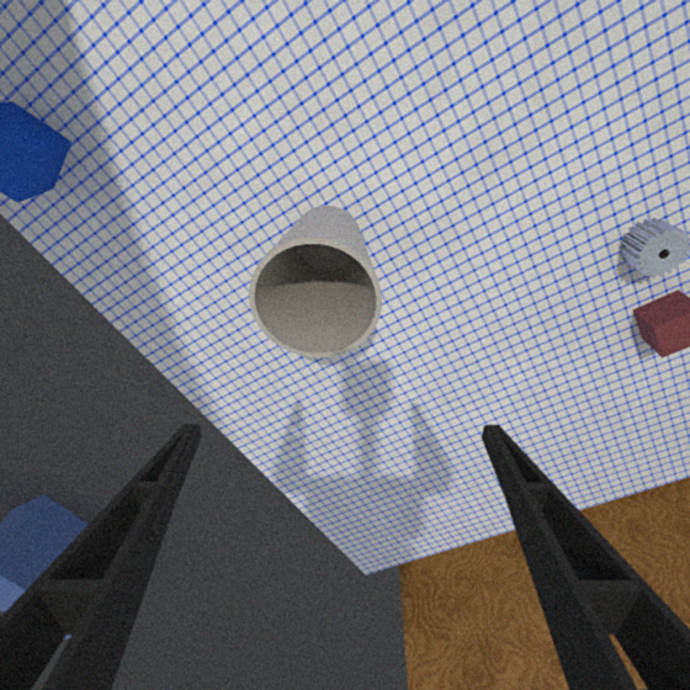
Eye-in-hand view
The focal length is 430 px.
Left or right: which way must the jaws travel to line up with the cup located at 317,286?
Left
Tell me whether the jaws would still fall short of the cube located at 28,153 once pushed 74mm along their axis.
Yes
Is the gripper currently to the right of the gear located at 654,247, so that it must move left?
No
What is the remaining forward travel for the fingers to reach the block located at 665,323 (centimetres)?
17cm
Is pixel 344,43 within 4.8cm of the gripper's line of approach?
No
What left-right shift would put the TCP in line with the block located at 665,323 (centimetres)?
Right 23cm
